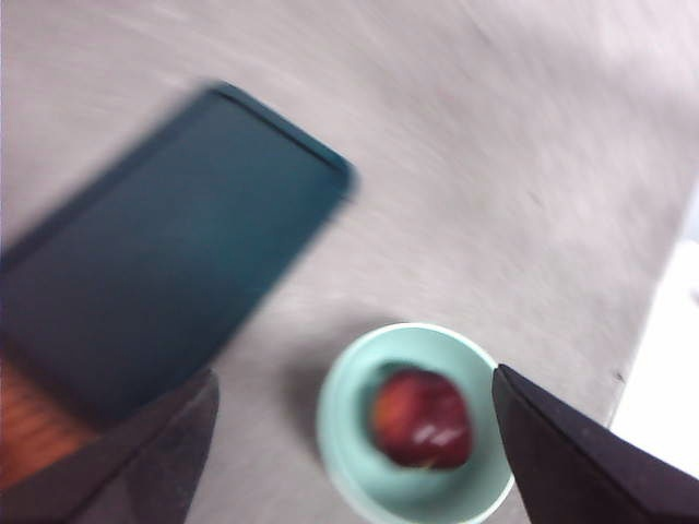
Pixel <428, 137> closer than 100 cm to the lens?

yes

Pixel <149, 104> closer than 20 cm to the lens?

no

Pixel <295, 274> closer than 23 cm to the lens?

no

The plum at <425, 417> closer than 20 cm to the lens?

no

